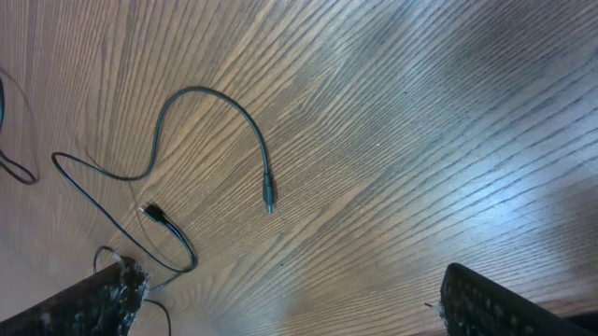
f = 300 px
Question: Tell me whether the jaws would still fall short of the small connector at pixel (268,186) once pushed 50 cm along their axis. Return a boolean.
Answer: False

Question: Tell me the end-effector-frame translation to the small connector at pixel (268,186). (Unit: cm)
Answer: You'd move 3.1 cm left, 8.1 cm down and 21.2 cm forward.

